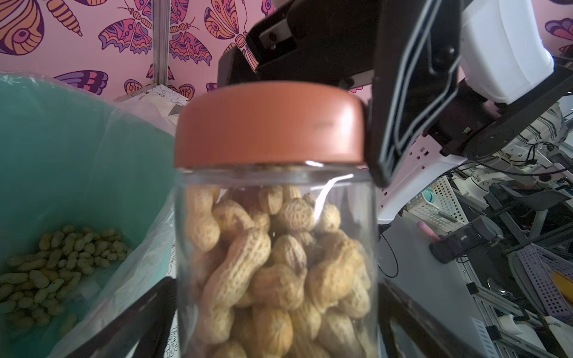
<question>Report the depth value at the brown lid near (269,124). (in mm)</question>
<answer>60 mm</answer>
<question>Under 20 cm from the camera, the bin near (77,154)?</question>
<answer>Nope</answer>
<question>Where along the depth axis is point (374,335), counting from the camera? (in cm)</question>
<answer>7.5 cm</answer>
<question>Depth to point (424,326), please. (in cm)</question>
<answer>6.7 cm</answer>
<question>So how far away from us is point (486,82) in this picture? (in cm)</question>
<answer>22.7 cm</answer>
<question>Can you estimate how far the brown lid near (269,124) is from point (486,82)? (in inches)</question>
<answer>12.0 in</answer>
